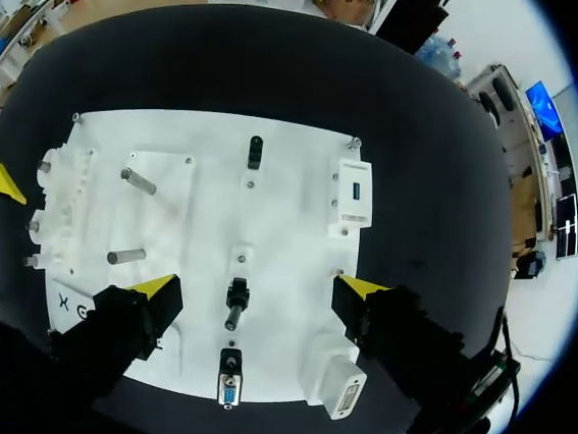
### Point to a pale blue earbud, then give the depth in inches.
not visible

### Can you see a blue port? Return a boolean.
true

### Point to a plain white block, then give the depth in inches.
(x=334, y=383), 4.4 inches

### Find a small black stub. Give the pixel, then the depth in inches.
(x=255, y=151), 4.8 inches

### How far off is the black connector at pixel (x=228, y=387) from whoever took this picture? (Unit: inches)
around 3.8 inches

